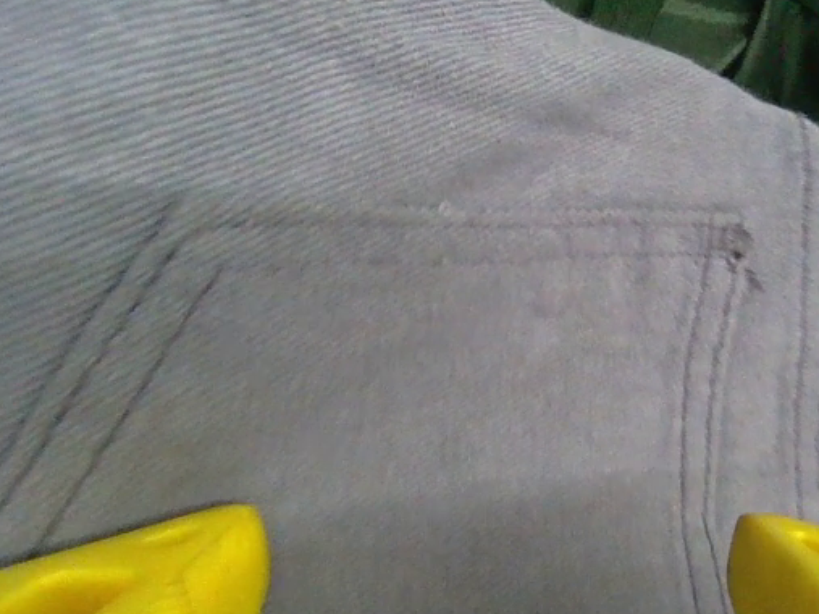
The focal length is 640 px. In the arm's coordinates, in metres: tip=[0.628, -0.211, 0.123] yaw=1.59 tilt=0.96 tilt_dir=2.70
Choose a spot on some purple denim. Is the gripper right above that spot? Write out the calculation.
Purple denim: pixel (472, 322)
Going straight down, the gripper lands at: (462, 543)
Offset right in the picture ≈ -0.004 m
Offset up in the picture ≈ 0.034 m
Picture right, in the arm's axes = (cos(yaw), sin(yaw)) = (cos(1.59), sin(1.59)) = (-0.019, 1.000)
Picture up, in the arm's axes = (-sin(yaw), cos(yaw)) = (-1.000, -0.019)
Move = offset right × picture right + offset up × picture up = -0.004 × (-0.019, 1.000) + 0.034 × (-1.000, -0.019) = (-0.034, -0.005) m
Target = tip + move = (0.628, -0.211) + (-0.034, -0.005) = (0.594, -0.216) m
Distance to move = √((-0.034)² + (-0.005)²) = 0.034 m
Lined up (within 0.02 m)? 0.034 ≥ 0.02, so no
